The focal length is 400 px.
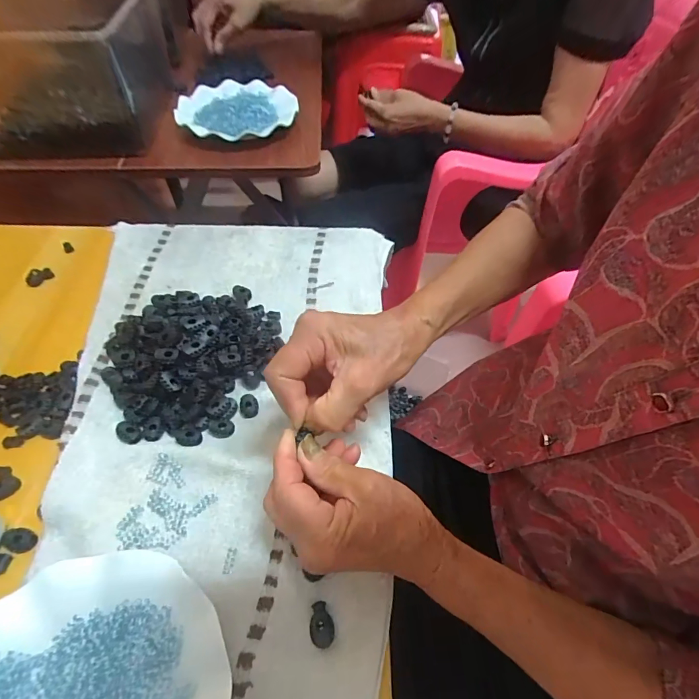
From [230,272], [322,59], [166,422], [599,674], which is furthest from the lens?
[322,59]

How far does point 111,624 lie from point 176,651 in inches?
1.96

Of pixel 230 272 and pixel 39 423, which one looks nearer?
pixel 39 423

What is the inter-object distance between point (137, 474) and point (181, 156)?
0.475 metres

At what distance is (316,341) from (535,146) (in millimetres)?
684

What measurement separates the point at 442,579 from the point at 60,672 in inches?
10.00

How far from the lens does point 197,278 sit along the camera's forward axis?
0.492m

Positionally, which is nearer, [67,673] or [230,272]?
[67,673]

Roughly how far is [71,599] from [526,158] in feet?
2.842

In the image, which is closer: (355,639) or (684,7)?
(355,639)

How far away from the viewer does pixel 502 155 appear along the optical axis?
74.7 cm

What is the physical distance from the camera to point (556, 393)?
0.920ft

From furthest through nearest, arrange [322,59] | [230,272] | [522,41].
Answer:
[322,59], [522,41], [230,272]

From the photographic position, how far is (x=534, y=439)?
0.294 meters

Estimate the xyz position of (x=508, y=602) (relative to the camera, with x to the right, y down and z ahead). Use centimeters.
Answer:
(10.2, 16.3, 23.5)

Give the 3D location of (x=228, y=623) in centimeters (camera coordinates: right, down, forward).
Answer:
(-8.5, 19.6, 26.6)

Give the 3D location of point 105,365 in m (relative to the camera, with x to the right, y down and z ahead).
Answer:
(-0.235, 0.020, 0.396)

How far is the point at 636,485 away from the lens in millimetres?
239

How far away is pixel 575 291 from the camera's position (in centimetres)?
26.6

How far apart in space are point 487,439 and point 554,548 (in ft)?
0.367

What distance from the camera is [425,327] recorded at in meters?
0.294

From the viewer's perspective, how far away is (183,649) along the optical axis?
0.249 meters

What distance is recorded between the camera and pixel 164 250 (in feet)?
1.749
